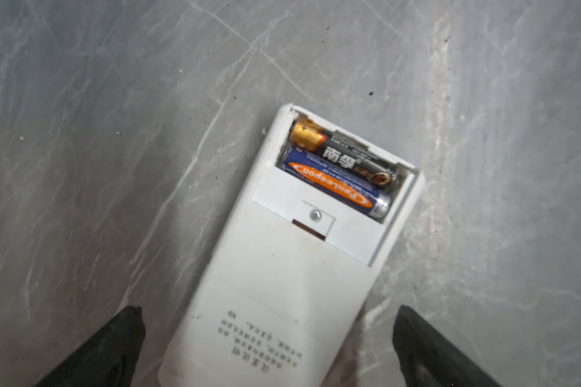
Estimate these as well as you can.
Query: Gripper needs to go left or right to reach the batteries seen at (339, 174)? Format: JSON
Result: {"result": "right"}
Query: Give the depth of the batteries seen at (339, 174) relative to the camera. (in centimeters) Format: JSON
Result: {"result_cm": 10.1}
Query: Estimate the vertical offset, in the gripper's own frame, from the end-effector axis to the batteries seen at (339, 174). (in centimeters) Format: JSON Use signs: + is down.
Result: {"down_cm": -4.2}
